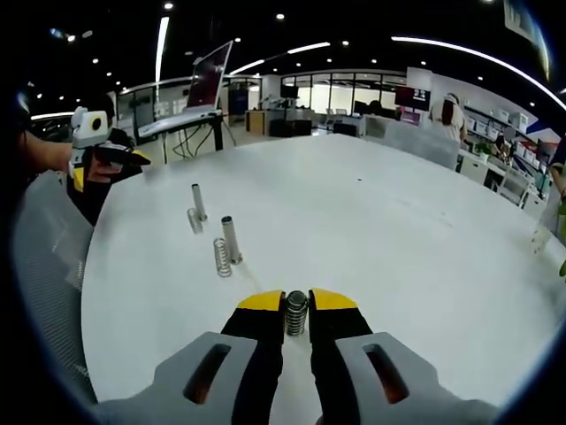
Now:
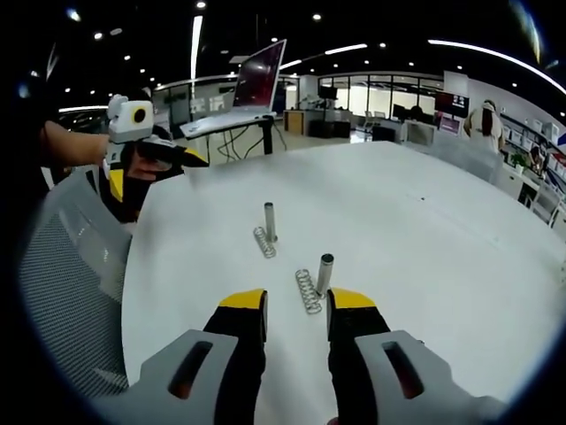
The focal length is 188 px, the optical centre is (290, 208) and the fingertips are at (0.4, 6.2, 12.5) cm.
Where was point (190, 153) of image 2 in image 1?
[137, 154]
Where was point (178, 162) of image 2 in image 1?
[129, 163]
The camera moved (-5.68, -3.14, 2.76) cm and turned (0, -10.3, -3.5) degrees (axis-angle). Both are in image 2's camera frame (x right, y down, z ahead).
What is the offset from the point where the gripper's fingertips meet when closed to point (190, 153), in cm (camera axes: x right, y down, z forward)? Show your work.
In image 1: (137, 154)
Lens distortion: too large to triangulate
Estimated depth ≈ 26.1 cm
Right of the camera ≈ -15.9 cm
Down from the camera ≈ -8.7 cm
From the fingertips = (right, down, depth) - fingertips = (-15.9, -8.7, 26.1) - (0.4, 6.2, 12.5) = (-16.3, -14.9, 13.6) cm
Between the fingers? no
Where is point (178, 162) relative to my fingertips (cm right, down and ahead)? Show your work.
In image 1: (129, 163)
Lens distortion: too large to triangulate
Estimated depth ≈ 25.7 cm
Right of the camera ≈ -18.0 cm
Down from the camera ≈ -7.3 cm
From the fingertips = (right, down, depth) - fingertips = (-18.0, -7.3, 25.7) - (0.4, 6.2, 12.5) = (-18.4, -13.5, 13.2) cm
Between the fingers? no
